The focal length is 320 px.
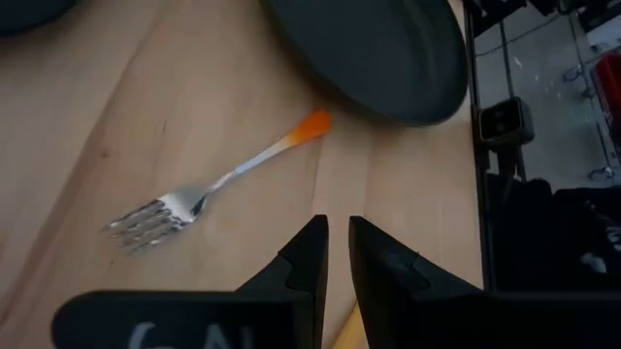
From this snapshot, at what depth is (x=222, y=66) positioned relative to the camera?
0.226m

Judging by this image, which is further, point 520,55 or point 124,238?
point 520,55

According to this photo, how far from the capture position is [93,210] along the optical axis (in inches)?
6.36

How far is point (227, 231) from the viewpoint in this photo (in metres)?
0.195

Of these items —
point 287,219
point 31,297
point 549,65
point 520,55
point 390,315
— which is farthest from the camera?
point 549,65

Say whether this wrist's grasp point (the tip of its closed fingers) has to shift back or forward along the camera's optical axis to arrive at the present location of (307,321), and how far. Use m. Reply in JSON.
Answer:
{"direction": "back", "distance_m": 0.057}

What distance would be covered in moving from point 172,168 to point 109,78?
64mm

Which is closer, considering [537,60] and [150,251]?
[150,251]

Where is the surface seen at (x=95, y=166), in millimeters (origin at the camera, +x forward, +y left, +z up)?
(168, 117, 6)

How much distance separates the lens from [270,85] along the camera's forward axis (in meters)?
0.244

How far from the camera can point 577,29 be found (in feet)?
13.712

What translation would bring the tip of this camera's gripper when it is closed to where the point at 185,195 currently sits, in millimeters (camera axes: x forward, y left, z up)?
(78, 86, 8)

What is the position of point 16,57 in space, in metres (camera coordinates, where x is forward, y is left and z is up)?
(0.163, 0.155, 0.063)

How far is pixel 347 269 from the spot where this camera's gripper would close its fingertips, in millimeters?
135

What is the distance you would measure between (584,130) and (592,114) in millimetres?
457

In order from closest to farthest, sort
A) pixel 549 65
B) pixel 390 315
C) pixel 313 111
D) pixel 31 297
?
pixel 390 315, pixel 31 297, pixel 313 111, pixel 549 65

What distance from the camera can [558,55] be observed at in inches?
147.44

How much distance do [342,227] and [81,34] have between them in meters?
0.209

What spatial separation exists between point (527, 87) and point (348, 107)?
11.429 ft

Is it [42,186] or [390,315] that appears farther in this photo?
[42,186]

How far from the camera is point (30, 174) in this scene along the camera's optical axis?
152 mm

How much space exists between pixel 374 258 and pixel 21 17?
0.200 m

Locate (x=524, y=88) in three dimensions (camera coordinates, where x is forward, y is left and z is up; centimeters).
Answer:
(294.7, -200.4, 84.4)

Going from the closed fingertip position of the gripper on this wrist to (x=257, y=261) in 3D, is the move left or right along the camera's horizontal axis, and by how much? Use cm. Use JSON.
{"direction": "left", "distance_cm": 4.5}

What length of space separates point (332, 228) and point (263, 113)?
10.0 cm

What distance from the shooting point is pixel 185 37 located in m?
0.217

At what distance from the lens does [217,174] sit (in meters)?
0.202
